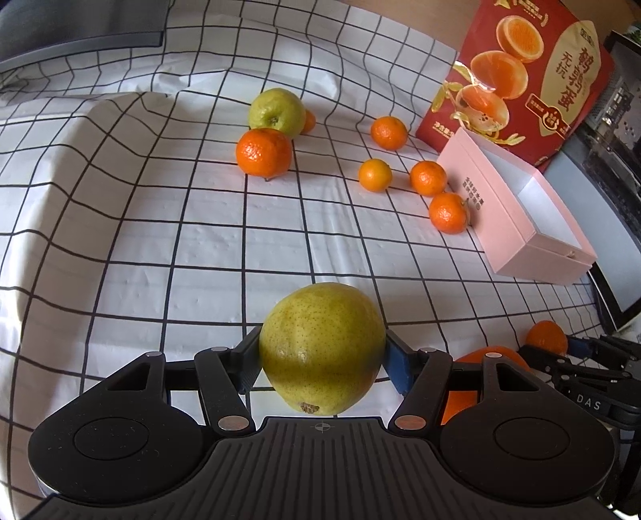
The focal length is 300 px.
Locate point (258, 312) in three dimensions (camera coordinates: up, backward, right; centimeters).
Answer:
(-2.9, -17.7, -3.7)

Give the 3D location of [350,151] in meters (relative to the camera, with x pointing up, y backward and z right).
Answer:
(0.130, -0.329, 0.035)

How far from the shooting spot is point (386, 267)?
232 millimetres

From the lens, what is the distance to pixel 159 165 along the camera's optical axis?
226 millimetres

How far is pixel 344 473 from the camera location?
46mm

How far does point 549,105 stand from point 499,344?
375 millimetres

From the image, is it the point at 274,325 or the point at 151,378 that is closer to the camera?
the point at 151,378

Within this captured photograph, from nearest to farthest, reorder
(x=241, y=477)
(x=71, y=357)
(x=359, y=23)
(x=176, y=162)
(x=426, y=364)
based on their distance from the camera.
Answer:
(x=241, y=477) < (x=426, y=364) < (x=71, y=357) < (x=176, y=162) < (x=359, y=23)

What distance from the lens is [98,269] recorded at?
0.506 ft

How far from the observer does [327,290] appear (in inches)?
4.94

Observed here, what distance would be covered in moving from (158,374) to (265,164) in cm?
18.7

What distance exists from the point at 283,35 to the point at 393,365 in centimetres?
37.2

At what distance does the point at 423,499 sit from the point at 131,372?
84mm

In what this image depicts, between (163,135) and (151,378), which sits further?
(163,135)

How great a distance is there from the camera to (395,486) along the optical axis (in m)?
0.04

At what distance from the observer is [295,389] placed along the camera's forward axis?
0.11 m

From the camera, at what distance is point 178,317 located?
157 millimetres

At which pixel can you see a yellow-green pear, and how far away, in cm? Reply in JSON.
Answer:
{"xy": [322, 348], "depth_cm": 10.9}
